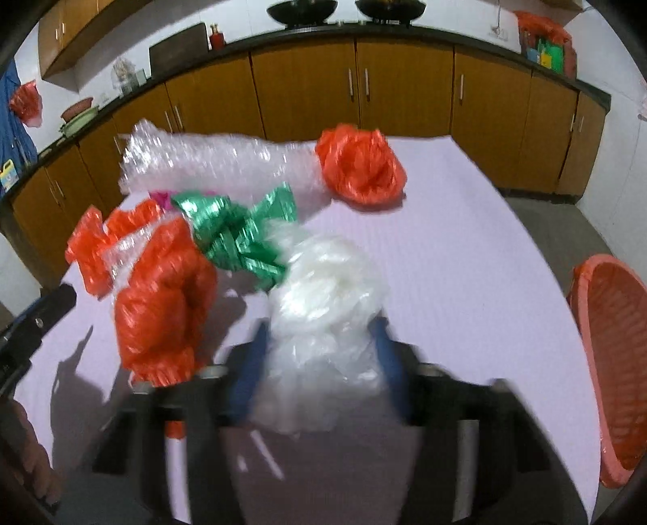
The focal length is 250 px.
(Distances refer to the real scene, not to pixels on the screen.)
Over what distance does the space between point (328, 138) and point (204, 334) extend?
201 mm

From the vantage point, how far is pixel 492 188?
0.211m

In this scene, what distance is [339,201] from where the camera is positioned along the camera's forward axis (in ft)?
0.753

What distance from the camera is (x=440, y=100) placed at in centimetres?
71.6

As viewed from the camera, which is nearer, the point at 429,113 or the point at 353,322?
the point at 353,322

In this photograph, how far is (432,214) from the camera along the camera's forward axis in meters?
0.205

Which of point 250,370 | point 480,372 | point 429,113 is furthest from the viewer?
point 429,113

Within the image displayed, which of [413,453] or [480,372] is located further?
[480,372]

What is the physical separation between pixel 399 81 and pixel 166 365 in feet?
3.239

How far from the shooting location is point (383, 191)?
20.3 cm

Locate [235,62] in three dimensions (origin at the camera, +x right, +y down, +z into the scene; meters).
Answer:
(-0.315, -0.728, 0.639)

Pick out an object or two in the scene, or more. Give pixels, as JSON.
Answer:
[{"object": "small scrap", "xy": [91, 250]}]

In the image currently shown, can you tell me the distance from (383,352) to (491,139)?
1.147 meters

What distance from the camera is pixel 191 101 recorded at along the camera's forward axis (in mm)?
734

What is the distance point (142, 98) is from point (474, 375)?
4.226 ft

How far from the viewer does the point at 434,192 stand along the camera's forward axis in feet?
0.748

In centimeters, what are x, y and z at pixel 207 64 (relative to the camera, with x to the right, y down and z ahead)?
(-42.9, -74.3, 62.6)

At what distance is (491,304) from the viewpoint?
0.136 metres
